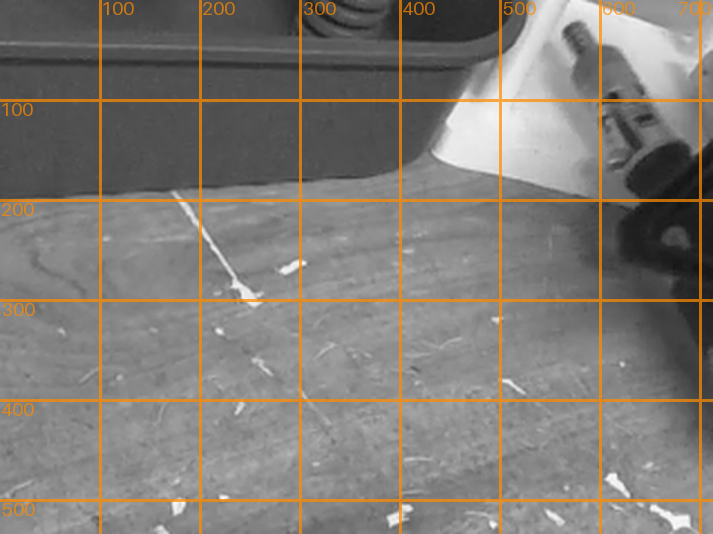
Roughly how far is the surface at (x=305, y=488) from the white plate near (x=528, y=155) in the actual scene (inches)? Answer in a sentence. The distance is about 6.5 in.
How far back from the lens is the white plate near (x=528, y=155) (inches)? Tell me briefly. Around 13.0 in.
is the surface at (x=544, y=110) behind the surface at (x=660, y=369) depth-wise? yes
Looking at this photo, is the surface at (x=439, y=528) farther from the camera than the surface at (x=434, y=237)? no
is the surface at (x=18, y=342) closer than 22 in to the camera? yes
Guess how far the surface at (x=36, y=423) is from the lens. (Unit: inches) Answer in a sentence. It's about 8.5 in away.
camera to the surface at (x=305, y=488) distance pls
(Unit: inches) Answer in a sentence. It's 8.8 in away.
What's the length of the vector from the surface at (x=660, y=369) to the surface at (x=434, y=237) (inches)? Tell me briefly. Estimated: 3.6 in.
